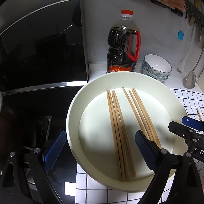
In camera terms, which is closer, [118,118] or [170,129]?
[170,129]

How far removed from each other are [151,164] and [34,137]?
23.3 centimetres

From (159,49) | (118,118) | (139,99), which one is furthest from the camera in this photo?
(159,49)

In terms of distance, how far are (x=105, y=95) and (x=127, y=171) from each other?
0.681ft

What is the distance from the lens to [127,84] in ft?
0.938

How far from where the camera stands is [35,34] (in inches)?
6.95

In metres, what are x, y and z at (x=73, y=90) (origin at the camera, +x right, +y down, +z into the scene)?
(-0.097, -0.039, 0.324)

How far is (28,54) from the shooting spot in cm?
22.1

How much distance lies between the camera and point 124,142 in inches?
7.68

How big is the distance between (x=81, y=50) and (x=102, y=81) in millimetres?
113

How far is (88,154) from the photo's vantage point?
181mm

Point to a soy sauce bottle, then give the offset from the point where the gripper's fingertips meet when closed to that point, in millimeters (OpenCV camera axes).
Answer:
(122,45), offset (59, -194, 97)

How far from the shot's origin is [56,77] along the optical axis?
12.52 inches

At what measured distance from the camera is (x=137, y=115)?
23.8 centimetres

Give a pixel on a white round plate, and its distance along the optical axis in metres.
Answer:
(72, 117), 0.187 metres

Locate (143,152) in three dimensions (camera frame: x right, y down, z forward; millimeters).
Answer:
(44, 53, 86)

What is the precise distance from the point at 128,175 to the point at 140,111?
0.164 metres

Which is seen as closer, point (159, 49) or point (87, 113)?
point (87, 113)

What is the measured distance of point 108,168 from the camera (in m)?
0.163
